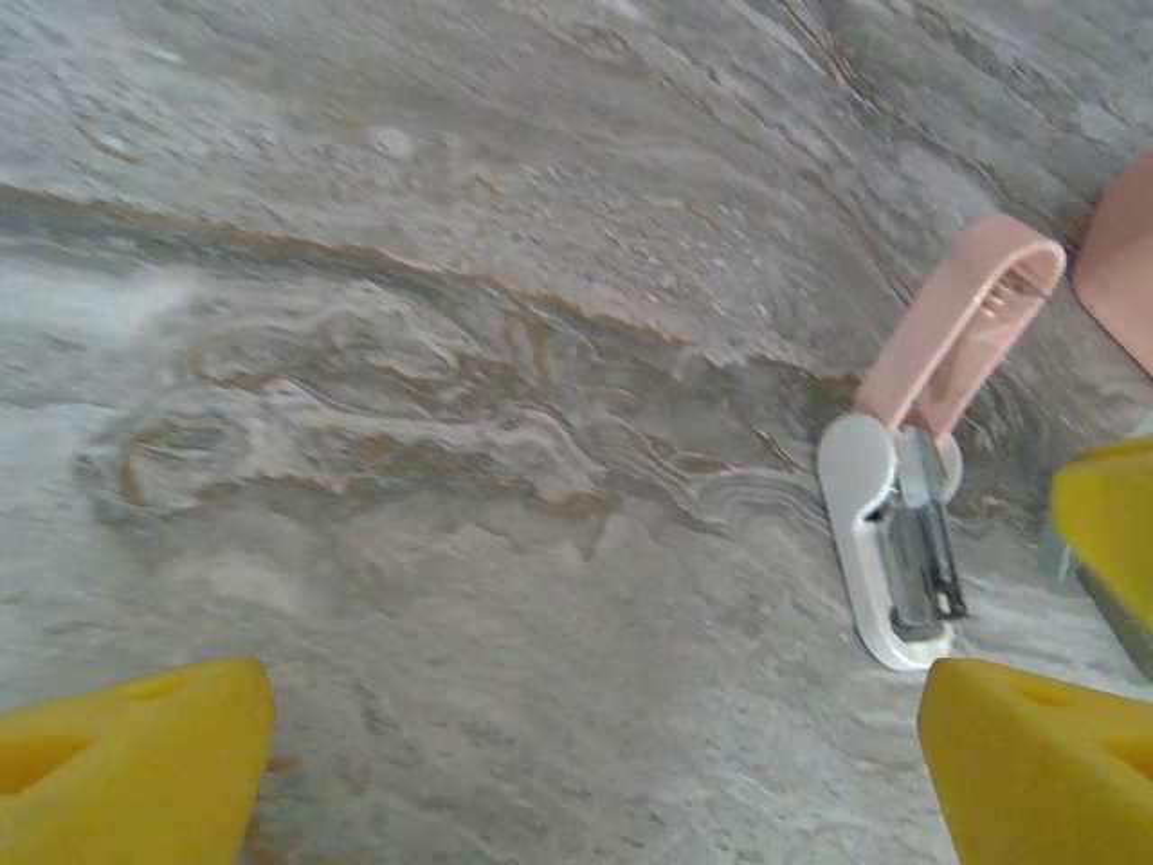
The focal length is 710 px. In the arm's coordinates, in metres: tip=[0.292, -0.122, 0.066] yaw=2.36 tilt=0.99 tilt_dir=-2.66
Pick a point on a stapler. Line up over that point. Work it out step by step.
Stapler: pixel (898, 543)
Where the gripper would land: (480, 728)
Offset right in the picture ≈ 0.103 m
Offset up in the picture ≈ 0.047 m
Picture right, in the arm's axes = (cos(yaw), sin(yaw)) = (cos(2.36), sin(2.36)) = (-0.710, 0.704)
Picture up, in the arm's axes = (-sin(yaw), cos(yaw)) = (-0.704, -0.710)
Move = offset right · picture right + offset up · picture up = 0.103 · (-0.710, 0.704) + 0.047 · (-0.704, -0.710) = (-0.106, 0.039) m
New position = tip + move = (0.292, -0.122) + (-0.106, 0.039) = (0.186, -0.083) m
Length of the move = √((-0.106)² + 0.039²) = 0.113 m
Lined up already (within 0.02 m)? 0.113 ≥ 0.02, so no
